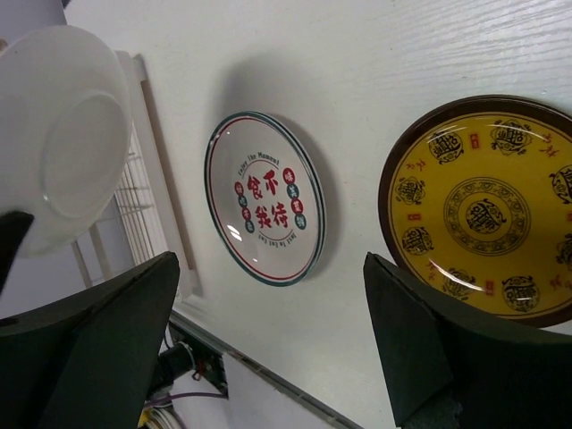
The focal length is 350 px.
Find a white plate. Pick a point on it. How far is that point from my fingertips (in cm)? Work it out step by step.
Where the fingertips would meet: pixel (271, 259), depth: about 14.9 cm
White plate: pixel (64, 94), depth: about 25.0 cm
Ahead = object depth - fingertip depth = 25.0 - 14.9 = 10.1 cm
Right of the fingertips: about -15.3 cm
Down from the fingertips: about -10.7 cm
Total distance = sqrt(ahead^2 + right^2 + down^2) = sqrt(10.1^2 + (-15.3)^2 + (-10.7)^2) = 21.2 cm
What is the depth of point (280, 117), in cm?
36.7
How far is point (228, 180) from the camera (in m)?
0.45
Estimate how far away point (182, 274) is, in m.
0.61
